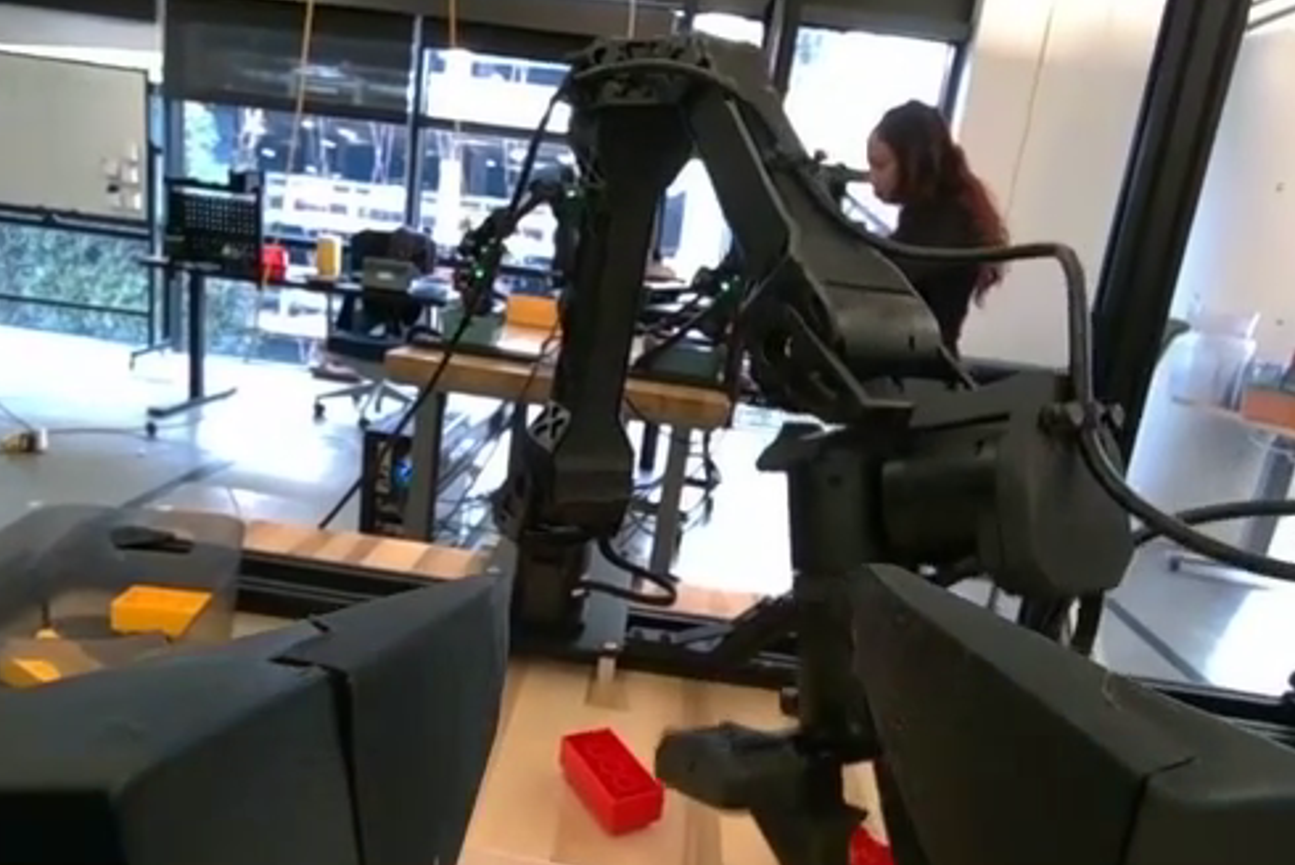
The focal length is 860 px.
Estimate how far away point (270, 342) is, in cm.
444.6
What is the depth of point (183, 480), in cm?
334.4
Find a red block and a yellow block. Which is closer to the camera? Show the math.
Red block: at (606, 776), depth ~ 47.7 cm
Yellow block: at (149, 609), depth ~ 56.3 cm
Compare the depths: 47.7 < 56.3
Closer: red block
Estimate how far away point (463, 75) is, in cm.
423.1
